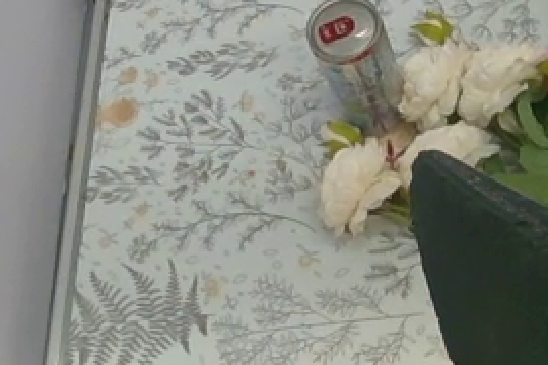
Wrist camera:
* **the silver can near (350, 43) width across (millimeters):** 49
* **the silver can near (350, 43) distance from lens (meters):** 0.537
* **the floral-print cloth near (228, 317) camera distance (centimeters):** 61.7
